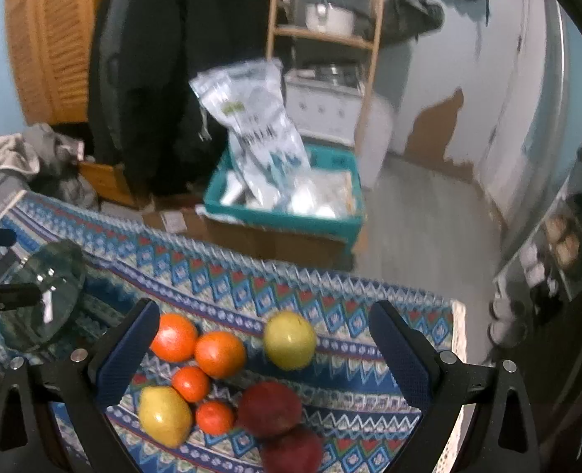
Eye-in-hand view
**Question:** What's the z-distance of the spot at (448, 229) from the camera? No need to be exact.
**Answer:** 44 in.

**Question:** What's the z-distance of the spot at (132, 140) from the camera? No need to be exact.
**Answer:** 21 in.

**Question:** What's the z-distance of the spot at (160, 245) from the camera? No need to be exact.
**Answer:** 16 in.

**Question:** What's the z-distance of the spot at (278, 152) from the camera? No need to be exact.
**Answer:** 24 in.

**Question:** What's the z-distance of the spot at (356, 122) from the camera? No need to be exact.
**Answer:** 26 in.

**Question:** What's the z-distance of the spot at (369, 377) from the camera? No need to be exact.
**Answer:** 12 in.

**Question:** camera to the spot at (183, 99) distance pls
No need to be exact.
**Answer:** 22 in.

